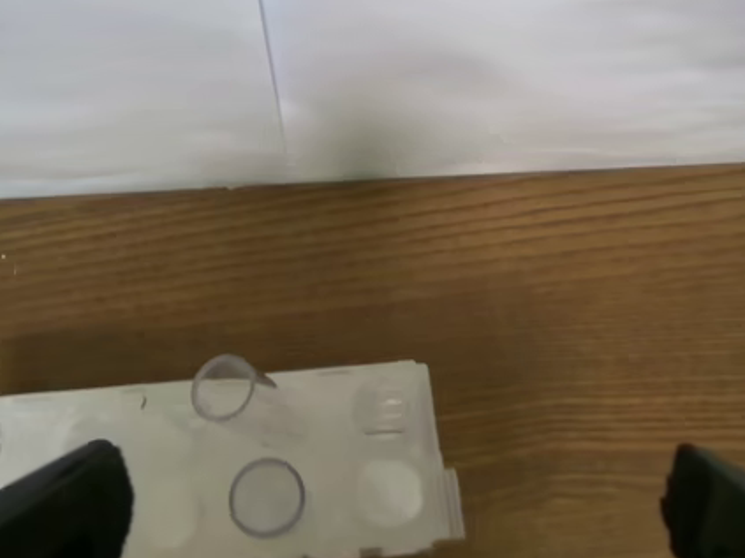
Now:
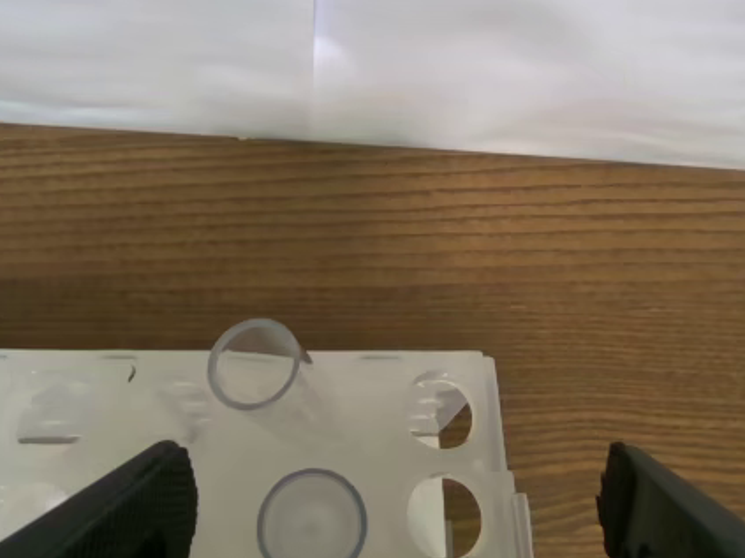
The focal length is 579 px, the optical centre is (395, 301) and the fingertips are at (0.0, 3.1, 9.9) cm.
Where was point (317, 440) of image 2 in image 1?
[281, 440]
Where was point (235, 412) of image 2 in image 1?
[213, 424]
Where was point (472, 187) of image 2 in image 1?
[435, 209]
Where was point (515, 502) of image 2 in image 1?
[445, 476]
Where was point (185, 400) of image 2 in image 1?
[190, 418]
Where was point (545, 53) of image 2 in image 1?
[480, 90]
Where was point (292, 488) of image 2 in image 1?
[252, 473]
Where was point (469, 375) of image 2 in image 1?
[406, 381]
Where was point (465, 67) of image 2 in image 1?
[414, 109]
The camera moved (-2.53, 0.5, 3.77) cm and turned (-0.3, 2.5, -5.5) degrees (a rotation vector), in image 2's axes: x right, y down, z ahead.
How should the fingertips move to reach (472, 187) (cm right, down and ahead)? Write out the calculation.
Same point in image 1: (435, 209)
Lens distortion: small
With the camera's turn undone = (435, 209) rotated by (0.3, -2.5, 5.5) degrees = (418, 209)
Disparity in x = 418 - 472 = -54 px
Pixels from centre = 418 - 395 = 23 px
Depth = (focal length * move right - pixels from centre * move ahead) / disparity = (579 * (-2.53) - 23 * 3.77) / (-54) = (-1464.87 - 86.71) / (-54) = -1551.58 / (-54) = 28.7 cm
Right of the camera = (x - centre x) * depth / focal length = (472 - 395) * 28.7 / 579 = 3.8 cm
Down from the camera = (y - centre y) * depth / focal length = (187 - 301) * 28.7 / 579 = -5.7 cm
Offset = (right, down, depth) - fingertips = (3.8, -5.7, 28.7) - (0.0, 3.1, 9.9) = (3.8, -8.8, 18.8) cm
Would closing now pinch that exact spot? no
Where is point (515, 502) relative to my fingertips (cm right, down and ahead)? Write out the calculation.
Same point in image 1: (445, 476)
Lens distortion: small
With the camera's turn undone = (445, 476) rotated by (0.3, -2.5, 5.5) degrees = (403, 475)
Disparity in x = 403 - 515 = -112 px
Pixels from centre = 403 - 395 = 8 px
Depth = (focal length * move right - pixels from centre * move ahead) / disparity = (579 * (-2.53) - 8 * 3.77) / (-112) = (-1464.87 - 30.16) / (-112) = -1495.03 / (-112) = 13.3 cm
Right of the camera = (x - centre x) * depth / focal length = (515 - 395) * 13.3 / 579 = 2.8 cm
Down from the camera = (y - centre y) * depth / focal length = (502 - 301) * 13.3 / 579 = 4.6 cm
Offset = (right, down, depth) - fingertips = (2.8, 4.6, 13.3) - (0.0, 3.1, 9.9) = (2.8, 1.5, 3.4) cm
Would closing now pinch that exact spot? no
